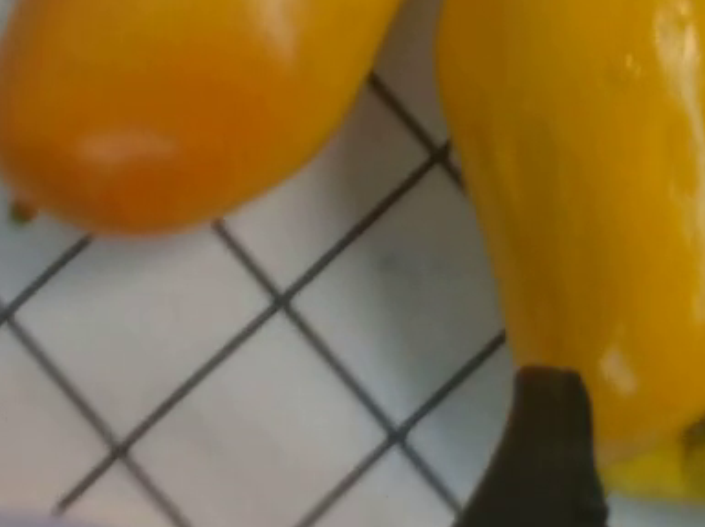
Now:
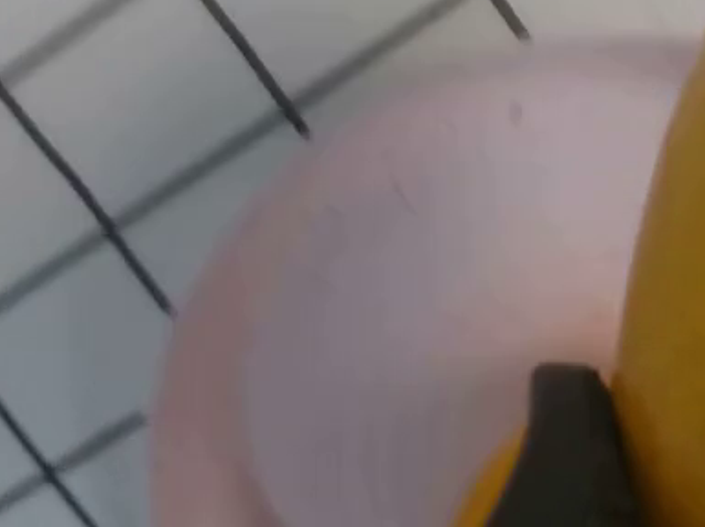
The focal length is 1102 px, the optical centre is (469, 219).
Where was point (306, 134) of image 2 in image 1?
out of view
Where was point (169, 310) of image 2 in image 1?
out of view
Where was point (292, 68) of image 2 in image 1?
out of view
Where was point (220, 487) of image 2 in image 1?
out of view
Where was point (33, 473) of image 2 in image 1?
out of view
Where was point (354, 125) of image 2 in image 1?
out of view
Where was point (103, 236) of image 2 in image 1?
out of view
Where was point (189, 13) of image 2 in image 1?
out of view
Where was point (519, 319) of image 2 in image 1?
out of view
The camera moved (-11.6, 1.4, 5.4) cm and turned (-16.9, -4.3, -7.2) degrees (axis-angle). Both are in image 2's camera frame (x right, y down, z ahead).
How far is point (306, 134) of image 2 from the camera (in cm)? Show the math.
Match in image 1: out of view, so can't triangulate
Depth ≈ 22.6 cm
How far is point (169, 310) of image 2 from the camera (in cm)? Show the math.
Match in image 1: out of view, so can't triangulate
Depth ≈ 24.1 cm
